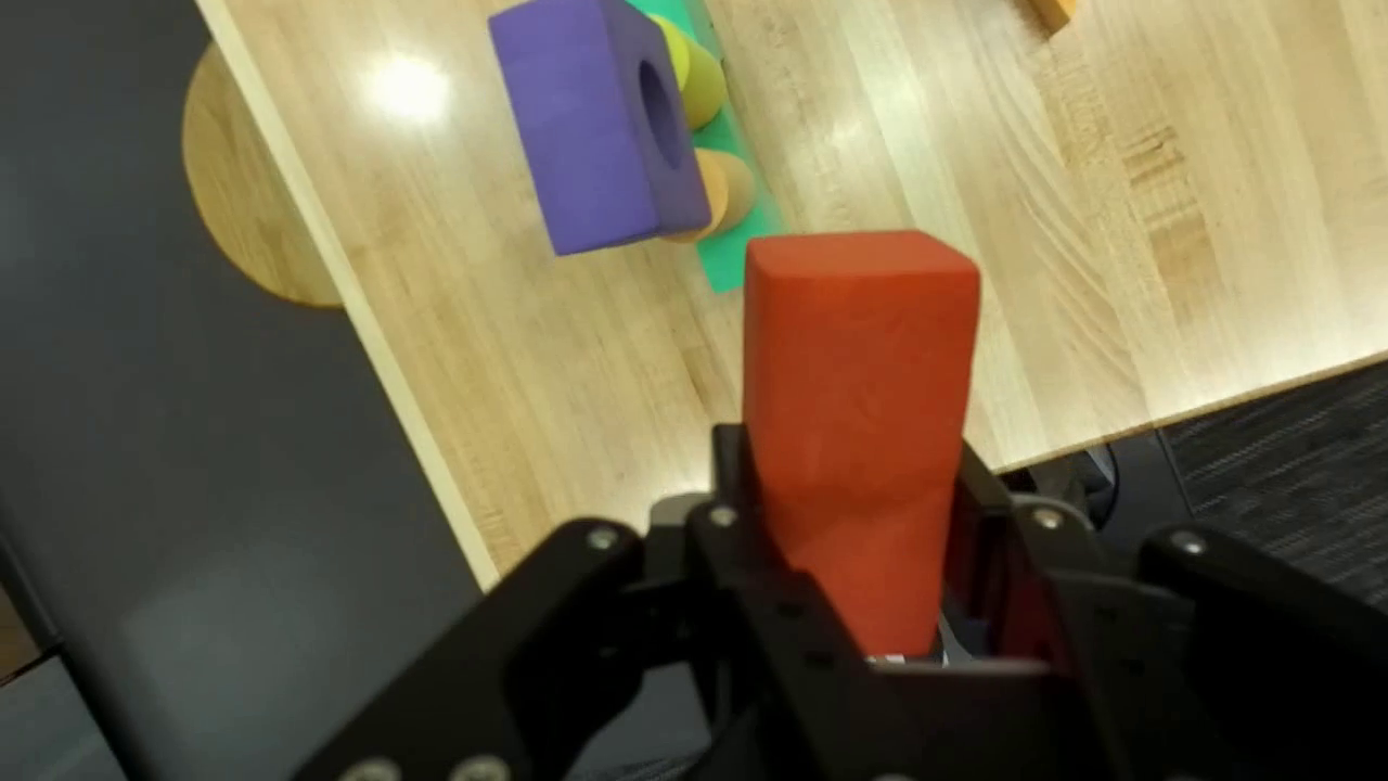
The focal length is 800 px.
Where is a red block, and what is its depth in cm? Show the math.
Position in the image: (857, 368)
Edges: (750, 441), (960, 443)
Span in the image = √((960 - 750)² + (443 - 441)²) = 210 px
Physical span ≈ 3.6 cm
Depth = focal length · physical span / span in the image = 800 · 3.6 / 210 = 13.7 cm
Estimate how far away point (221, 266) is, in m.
1.77
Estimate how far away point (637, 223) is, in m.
0.24
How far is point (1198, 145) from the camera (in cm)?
40.3
